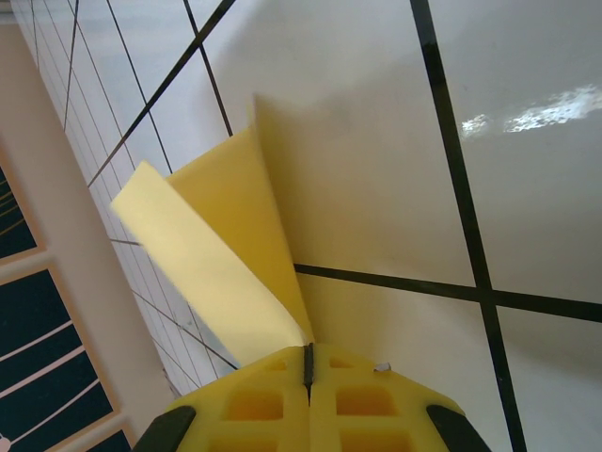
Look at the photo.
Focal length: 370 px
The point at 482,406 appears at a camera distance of 0.101 meters.
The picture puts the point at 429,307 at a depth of 0.103 meters.
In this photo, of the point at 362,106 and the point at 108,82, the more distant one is the point at 108,82.
